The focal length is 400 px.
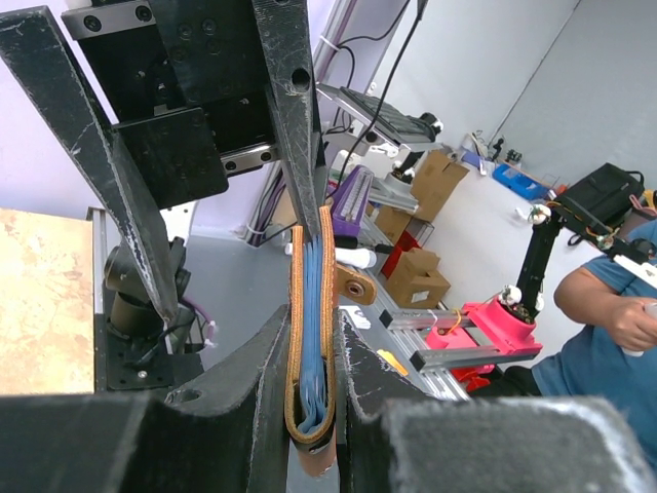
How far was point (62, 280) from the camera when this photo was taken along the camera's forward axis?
548 mm

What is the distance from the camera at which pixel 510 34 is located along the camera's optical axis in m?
2.516

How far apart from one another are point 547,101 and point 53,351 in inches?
121.50

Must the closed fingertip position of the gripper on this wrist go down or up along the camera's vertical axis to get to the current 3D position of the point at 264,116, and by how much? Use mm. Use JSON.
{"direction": "up", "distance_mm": 92}

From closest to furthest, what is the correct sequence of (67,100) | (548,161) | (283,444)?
(283,444) < (67,100) < (548,161)

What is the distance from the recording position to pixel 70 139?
0.501 ft

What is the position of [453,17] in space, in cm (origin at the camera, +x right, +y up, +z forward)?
(68.1, 133.6, 228.5)

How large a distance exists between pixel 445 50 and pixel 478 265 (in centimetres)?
138.3

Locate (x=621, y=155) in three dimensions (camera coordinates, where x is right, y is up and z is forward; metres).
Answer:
(1.686, 0.554, 2.328)

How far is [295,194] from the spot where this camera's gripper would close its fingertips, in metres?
0.051

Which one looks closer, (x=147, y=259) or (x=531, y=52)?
(x=147, y=259)

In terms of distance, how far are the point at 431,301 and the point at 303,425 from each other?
9.470 ft

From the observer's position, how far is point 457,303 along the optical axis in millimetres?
2815

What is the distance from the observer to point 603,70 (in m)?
2.460

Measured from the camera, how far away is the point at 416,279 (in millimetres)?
2744

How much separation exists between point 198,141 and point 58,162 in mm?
596

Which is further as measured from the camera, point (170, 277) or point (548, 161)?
point (548, 161)

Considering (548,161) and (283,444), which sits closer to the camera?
(283,444)

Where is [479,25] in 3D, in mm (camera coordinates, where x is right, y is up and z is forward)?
(871, 1352, 2384)

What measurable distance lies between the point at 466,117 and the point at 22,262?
2784 millimetres

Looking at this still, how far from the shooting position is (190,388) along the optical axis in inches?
2.98

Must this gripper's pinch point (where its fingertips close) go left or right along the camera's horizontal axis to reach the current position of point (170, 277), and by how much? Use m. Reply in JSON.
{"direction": "left", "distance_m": 0.063}

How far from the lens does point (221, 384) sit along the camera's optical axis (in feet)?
0.259

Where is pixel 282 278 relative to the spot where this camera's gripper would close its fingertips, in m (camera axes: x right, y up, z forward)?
(-0.095, -0.033, 0.644)

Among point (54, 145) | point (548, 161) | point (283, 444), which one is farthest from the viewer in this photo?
point (548, 161)

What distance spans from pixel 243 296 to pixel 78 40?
0.559 m

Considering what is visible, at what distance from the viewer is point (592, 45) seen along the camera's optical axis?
2.528m
